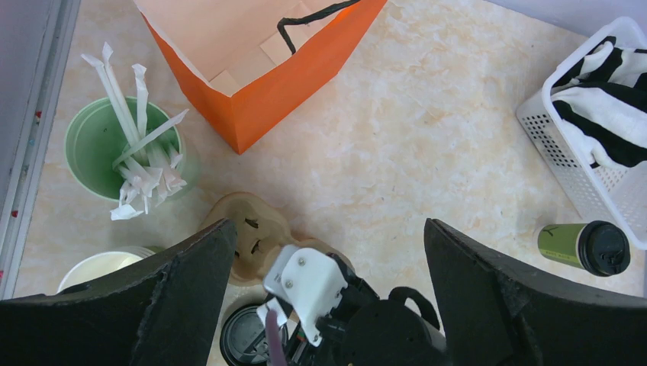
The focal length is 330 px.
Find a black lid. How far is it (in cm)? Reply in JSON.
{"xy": [605, 255], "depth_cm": 51.5}
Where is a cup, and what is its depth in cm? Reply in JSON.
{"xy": [585, 245], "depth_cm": 51.8}
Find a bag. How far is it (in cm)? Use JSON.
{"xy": [210, 37], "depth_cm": 38.2}
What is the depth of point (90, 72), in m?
0.453
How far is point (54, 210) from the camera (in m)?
0.433
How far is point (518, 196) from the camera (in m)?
0.623
